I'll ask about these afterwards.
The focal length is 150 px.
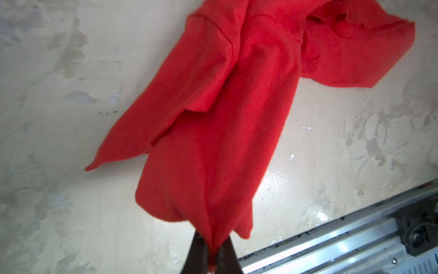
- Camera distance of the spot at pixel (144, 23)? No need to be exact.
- ~8 inches.
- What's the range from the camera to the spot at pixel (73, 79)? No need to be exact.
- ~8 inches.
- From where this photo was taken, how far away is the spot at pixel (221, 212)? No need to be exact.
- ~4 inches.
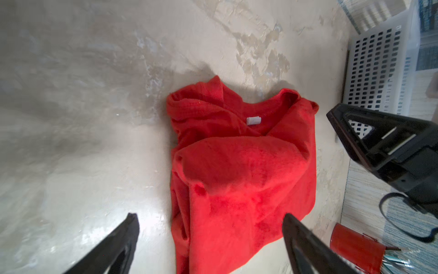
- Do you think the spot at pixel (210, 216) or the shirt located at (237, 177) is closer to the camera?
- The shirt located at (237, 177).
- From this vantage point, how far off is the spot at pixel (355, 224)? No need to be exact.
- ~22 inches.
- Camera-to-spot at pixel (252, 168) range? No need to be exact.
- ~5 inches.
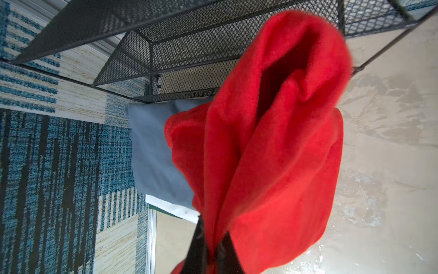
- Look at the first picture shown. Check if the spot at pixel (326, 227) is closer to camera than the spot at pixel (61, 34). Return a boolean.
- False
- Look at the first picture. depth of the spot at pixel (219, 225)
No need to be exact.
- ~4 inches.
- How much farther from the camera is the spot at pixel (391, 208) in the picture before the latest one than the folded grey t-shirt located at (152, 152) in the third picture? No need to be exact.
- 8 inches.
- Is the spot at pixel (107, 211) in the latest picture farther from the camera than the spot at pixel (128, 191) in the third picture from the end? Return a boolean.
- True
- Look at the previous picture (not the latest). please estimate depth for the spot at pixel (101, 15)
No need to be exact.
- ~5 inches.
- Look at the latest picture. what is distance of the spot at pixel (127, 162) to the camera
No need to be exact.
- ~15 inches.
